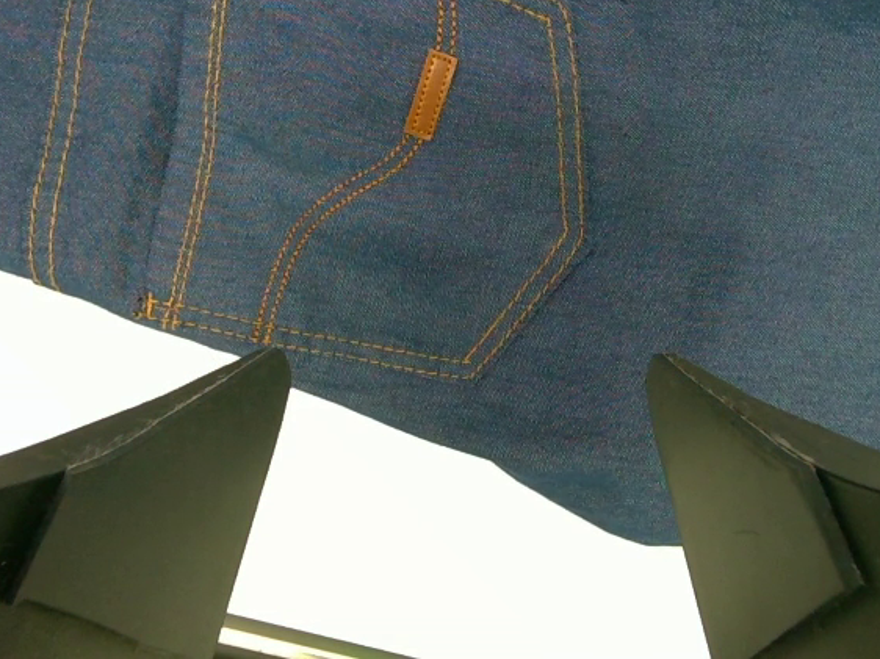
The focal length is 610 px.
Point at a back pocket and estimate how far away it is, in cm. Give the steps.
Location: (373, 204)
Edge pixels: (180, 115), (582, 168)
Size in the image = sqrt((582 - 180)^2 + (168 - 115)^2) = 405 px
Real size: about 14.7 cm
Depth = focal length * real size / size in the image = 610 * 14.7 / 405 = 22.1 cm
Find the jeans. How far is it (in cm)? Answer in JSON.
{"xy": [706, 143], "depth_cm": 22.2}
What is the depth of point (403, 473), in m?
0.274
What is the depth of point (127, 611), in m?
0.085
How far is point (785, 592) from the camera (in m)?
0.082
